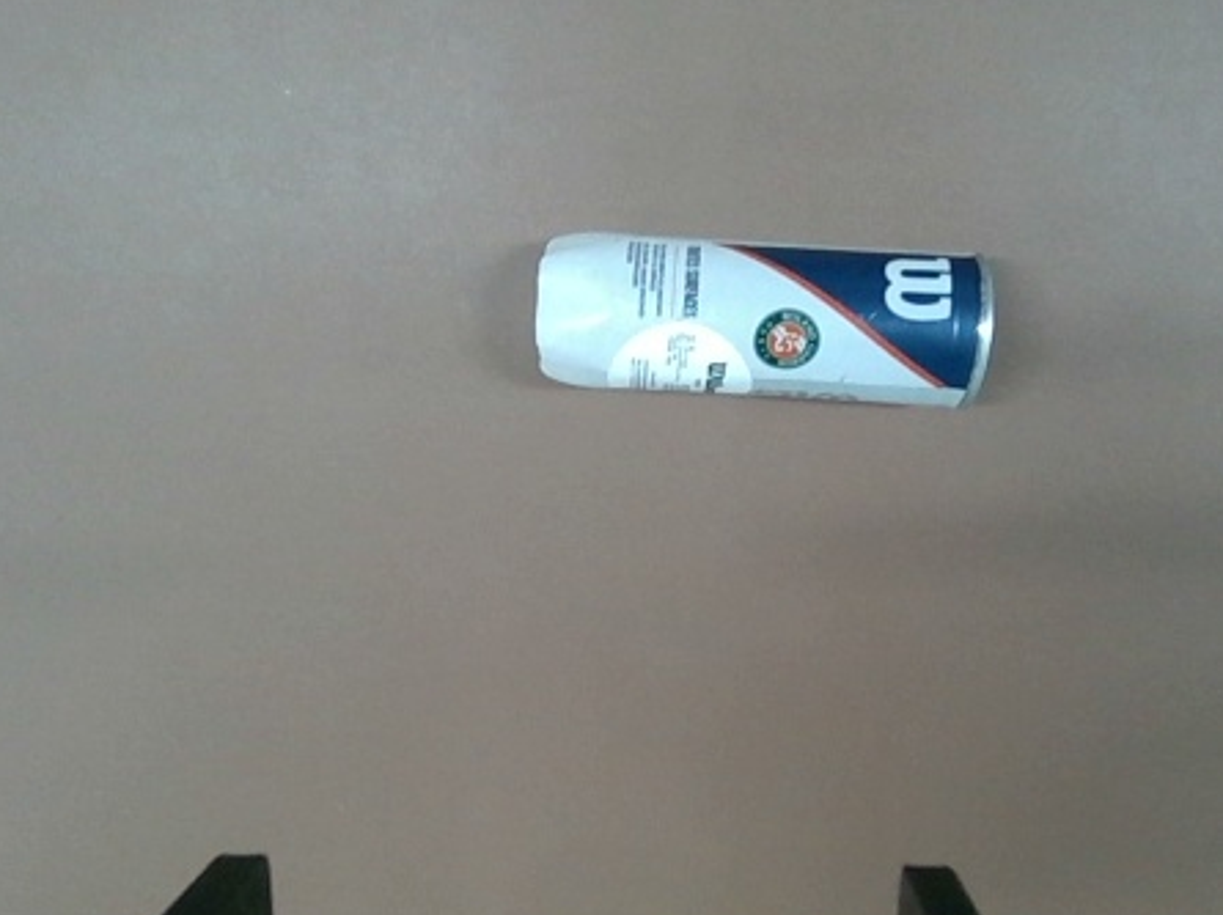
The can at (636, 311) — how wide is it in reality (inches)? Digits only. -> 2.7
